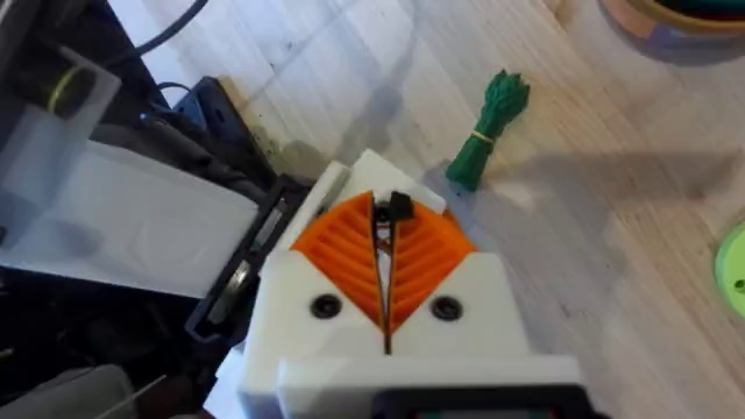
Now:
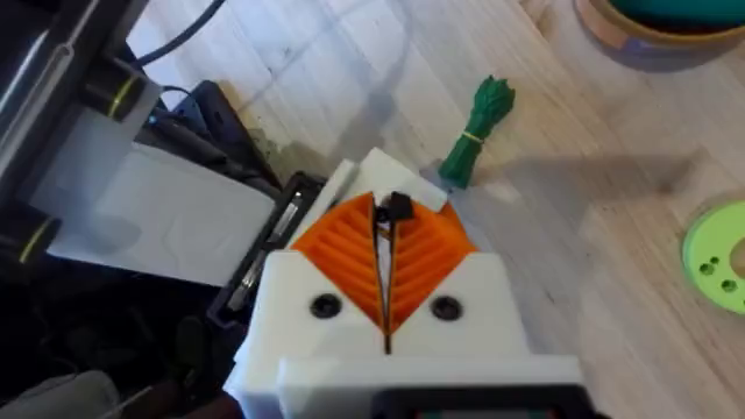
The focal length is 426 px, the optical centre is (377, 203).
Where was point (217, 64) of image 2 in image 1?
[218, 60]
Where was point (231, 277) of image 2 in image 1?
[210, 288]
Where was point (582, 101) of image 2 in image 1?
[604, 98]
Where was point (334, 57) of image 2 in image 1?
[338, 51]
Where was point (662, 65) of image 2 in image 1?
[696, 58]
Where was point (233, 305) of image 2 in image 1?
[214, 317]
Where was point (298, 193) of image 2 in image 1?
[282, 198]
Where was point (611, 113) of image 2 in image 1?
[637, 111]
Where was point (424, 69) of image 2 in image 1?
[432, 63]
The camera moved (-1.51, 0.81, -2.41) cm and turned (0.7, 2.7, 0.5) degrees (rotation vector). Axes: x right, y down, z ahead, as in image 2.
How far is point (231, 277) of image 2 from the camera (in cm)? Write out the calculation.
Same point in image 1: (210, 288)
Lens distortion: small
Corrected for the turn = (210, 288) rotated by (-0.7, -2.7, -0.5) degrees = (187, 297)
Disparity in x = 187 - 231 = -44 px
Pixels from centre = 187 - 377 = -190 px
Depth = (focal length * move right - pixels from centre * move ahead) / disparity = (426 * (-1.51) - (-190) * (-2.41)) / (-44) = (-643.26 - 457.9) / (-44) = -1101.16 / (-44) = 25.0 cm
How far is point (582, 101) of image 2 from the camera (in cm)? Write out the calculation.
Same point in image 1: (604, 98)
Lens distortion: small
Corrected for the turn = (604, 98) rotated by (-0.7, -2.7, -0.5) degrees = (577, 104)
Disparity in x = 577 - 582 = -5 px, too small to triangulate
Depth by eye ~ 38.1 cm
